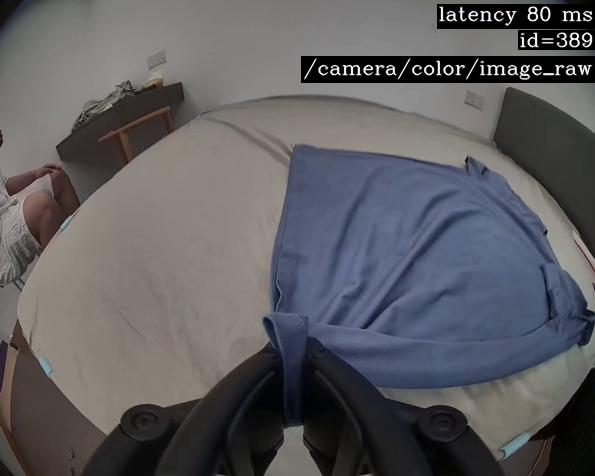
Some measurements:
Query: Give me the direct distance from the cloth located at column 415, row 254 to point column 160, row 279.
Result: Close to 315mm.
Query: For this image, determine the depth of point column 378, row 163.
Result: Point column 378, row 163 sits about 408mm away.
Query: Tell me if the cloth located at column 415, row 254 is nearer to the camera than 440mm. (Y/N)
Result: Y.
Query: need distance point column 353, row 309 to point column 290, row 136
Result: Around 497mm, point to point.
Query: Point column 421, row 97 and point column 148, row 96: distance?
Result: Close to 1644mm.
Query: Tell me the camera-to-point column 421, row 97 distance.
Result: About 969mm from the camera.
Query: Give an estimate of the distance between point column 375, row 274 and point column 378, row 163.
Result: The distance is about 299mm.
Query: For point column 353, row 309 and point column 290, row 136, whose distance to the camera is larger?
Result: point column 290, row 136
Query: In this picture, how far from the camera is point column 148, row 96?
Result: It's 780mm away.
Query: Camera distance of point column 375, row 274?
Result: I'd estimate 208mm.
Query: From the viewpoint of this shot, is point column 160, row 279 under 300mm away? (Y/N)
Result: Y.
